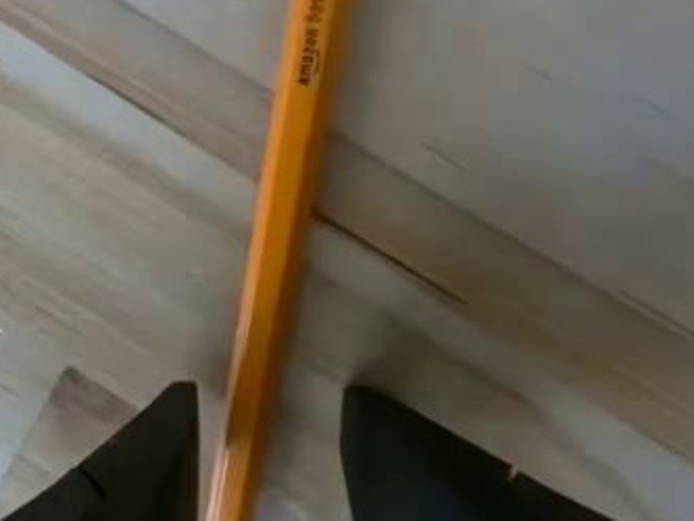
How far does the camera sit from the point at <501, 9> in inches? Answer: I'd estimate 3.7 inches.
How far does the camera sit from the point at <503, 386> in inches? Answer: I'd estimate 4.3 inches.
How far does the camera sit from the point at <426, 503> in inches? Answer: I'd estimate 3.0 inches.
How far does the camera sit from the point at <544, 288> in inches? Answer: I'd estimate 4.1 inches.
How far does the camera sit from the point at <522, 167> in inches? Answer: I'd estimate 3.9 inches.
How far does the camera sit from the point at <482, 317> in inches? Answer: I'd estimate 4.1 inches.
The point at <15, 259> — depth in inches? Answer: 4.0 inches or so.
